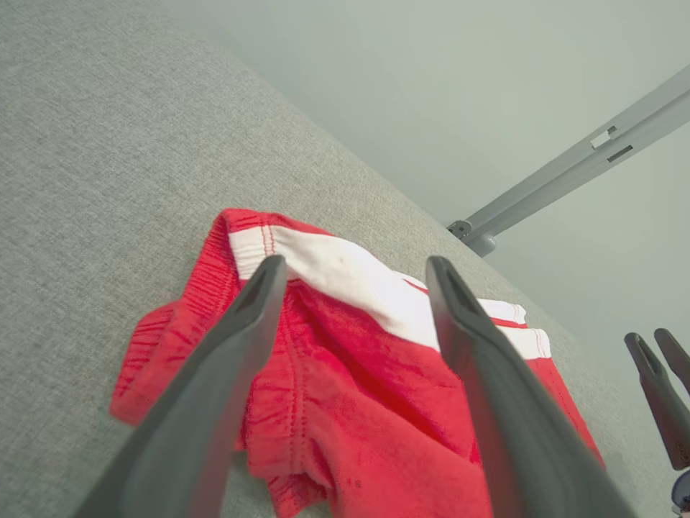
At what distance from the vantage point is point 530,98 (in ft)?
1.571

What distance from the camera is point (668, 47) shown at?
382 mm

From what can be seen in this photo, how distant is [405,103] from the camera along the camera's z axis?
0.533 m

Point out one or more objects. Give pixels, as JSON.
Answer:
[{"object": "garment", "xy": [353, 403]}]

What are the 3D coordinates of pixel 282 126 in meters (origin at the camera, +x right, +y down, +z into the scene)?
(-0.047, -0.101, 0.266)

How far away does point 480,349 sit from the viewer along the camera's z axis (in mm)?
78

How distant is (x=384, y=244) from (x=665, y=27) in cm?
42.6

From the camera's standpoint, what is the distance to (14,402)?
0.116 meters

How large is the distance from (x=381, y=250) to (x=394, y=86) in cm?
36.7

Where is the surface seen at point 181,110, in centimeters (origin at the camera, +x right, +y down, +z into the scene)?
(-10.1, -9.2, 21.6)

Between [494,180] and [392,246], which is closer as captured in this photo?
[392,246]

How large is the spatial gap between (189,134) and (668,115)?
0.568m

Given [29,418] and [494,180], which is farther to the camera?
[494,180]

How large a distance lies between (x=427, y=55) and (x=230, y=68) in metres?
0.322

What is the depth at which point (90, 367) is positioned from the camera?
0.132 m

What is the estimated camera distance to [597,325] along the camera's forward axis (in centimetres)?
72.4

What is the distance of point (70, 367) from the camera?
0.423ft

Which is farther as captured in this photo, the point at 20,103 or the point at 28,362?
the point at 20,103
